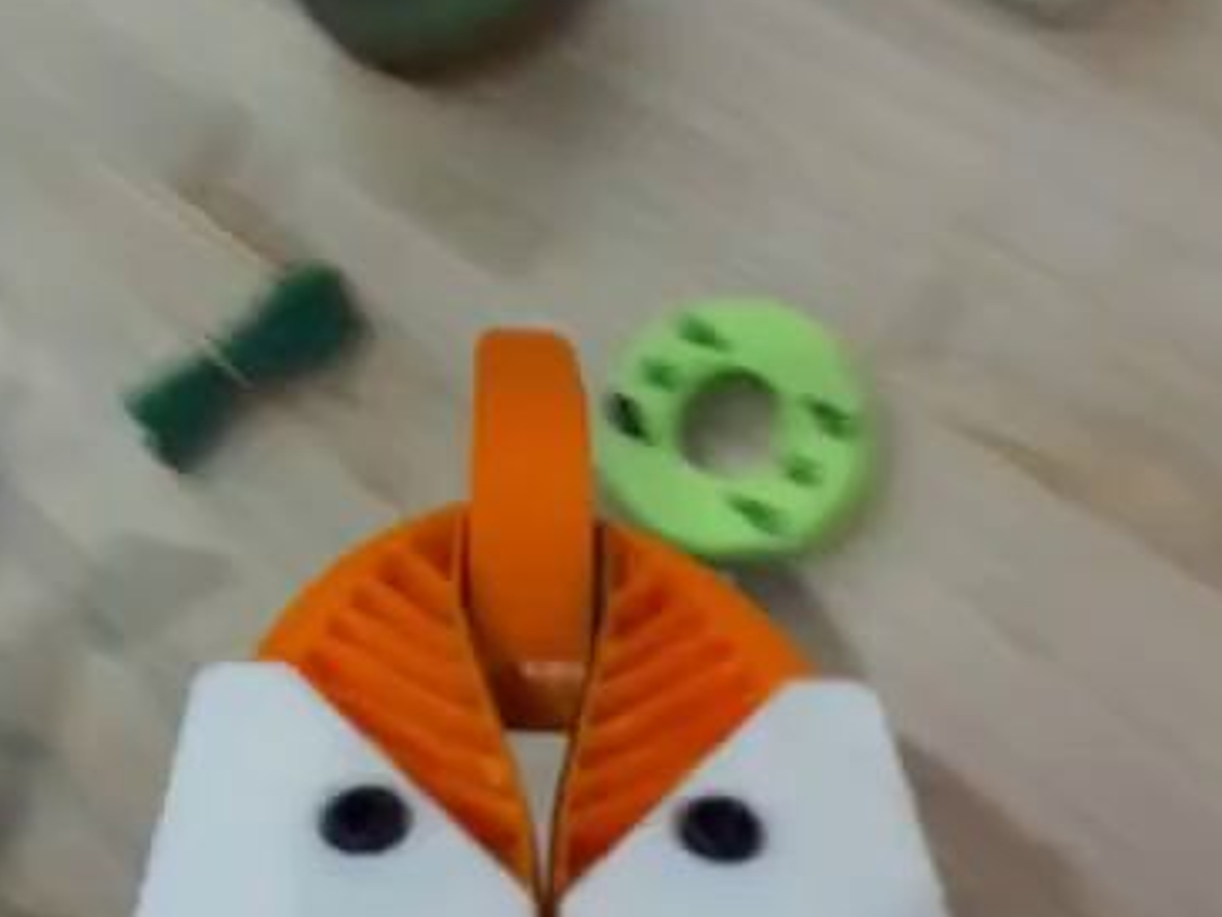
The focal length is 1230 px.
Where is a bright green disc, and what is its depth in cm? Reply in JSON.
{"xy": [757, 515], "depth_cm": 39.6}
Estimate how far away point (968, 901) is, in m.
0.355
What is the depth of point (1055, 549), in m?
0.380
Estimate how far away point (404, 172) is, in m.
0.495
